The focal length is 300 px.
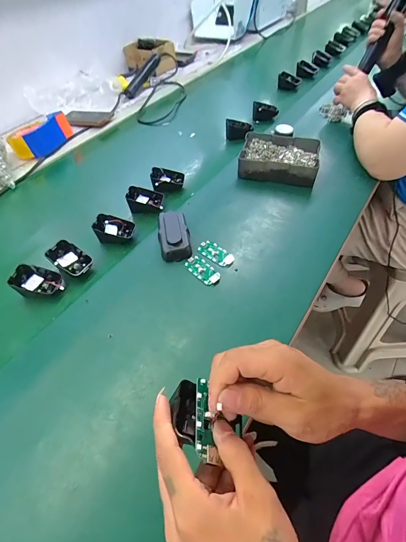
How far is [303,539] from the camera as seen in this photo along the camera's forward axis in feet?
1.405

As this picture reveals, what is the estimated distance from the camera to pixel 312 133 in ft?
2.994

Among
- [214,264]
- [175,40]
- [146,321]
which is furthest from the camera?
[175,40]

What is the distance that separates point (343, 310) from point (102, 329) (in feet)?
3.055

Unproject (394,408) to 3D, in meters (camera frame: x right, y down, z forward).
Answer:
(0.161, 0.115, 0.256)

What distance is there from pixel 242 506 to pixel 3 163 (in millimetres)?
813

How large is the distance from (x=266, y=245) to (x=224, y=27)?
4.233ft

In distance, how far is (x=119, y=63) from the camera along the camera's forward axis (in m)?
1.589

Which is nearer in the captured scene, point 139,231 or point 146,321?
point 146,321

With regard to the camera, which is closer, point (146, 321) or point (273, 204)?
point (146, 321)

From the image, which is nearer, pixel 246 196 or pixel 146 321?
pixel 146 321

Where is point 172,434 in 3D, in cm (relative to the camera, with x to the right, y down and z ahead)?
(-2.2, 11.7, 21.9)

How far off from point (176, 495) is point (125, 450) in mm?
162

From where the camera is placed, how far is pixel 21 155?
76.2cm

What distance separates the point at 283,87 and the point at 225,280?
789 mm

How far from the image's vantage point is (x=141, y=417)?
1.155ft

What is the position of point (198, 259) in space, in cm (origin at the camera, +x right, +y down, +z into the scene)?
(-0.7, -1.9, 50.1)

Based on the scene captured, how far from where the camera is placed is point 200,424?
234 mm

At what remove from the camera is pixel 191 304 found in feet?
1.449

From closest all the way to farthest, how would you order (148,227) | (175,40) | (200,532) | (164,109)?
(200,532) < (148,227) < (164,109) < (175,40)

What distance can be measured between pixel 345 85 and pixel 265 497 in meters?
0.862

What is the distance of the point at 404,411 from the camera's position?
0.263 metres

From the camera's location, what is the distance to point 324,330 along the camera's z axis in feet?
3.905
